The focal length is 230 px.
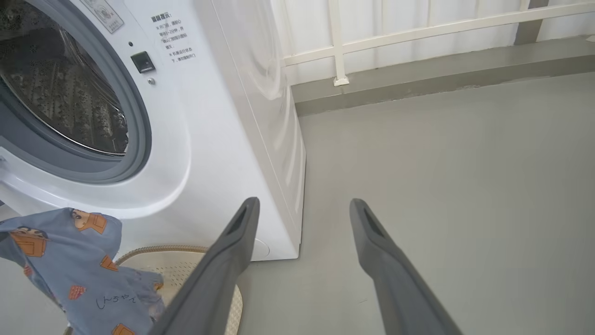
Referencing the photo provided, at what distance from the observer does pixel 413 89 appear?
0.923 m

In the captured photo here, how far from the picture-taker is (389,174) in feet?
2.138

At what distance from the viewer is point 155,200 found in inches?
16.54

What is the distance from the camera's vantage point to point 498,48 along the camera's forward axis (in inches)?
38.44

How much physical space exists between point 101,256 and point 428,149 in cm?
79.7

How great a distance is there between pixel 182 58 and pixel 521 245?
63.9cm

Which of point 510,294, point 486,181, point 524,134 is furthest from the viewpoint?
point 524,134

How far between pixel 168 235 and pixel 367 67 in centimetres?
104.5

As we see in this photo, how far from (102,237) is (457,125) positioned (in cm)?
94.8

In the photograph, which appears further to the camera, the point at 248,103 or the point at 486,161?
the point at 486,161

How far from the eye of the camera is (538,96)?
2.452 feet

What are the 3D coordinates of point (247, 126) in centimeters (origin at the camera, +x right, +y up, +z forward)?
(-6.6, 5.4, 31.2)

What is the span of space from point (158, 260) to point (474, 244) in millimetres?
655

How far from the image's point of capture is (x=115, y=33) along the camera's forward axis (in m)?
0.248

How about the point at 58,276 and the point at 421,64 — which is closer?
the point at 58,276

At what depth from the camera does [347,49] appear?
932 mm

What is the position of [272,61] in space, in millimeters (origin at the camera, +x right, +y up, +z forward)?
(-50, 222, 483)

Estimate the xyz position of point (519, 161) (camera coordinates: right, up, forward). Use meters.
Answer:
(0.578, 0.012, 0.569)

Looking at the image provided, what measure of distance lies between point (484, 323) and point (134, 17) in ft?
2.044

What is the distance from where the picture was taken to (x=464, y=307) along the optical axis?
36.7 centimetres

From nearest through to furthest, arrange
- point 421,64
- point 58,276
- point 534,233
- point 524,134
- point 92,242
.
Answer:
point 58,276
point 92,242
point 534,233
point 524,134
point 421,64

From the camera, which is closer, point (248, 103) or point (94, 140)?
point (248, 103)

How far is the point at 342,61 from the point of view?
0.956 metres
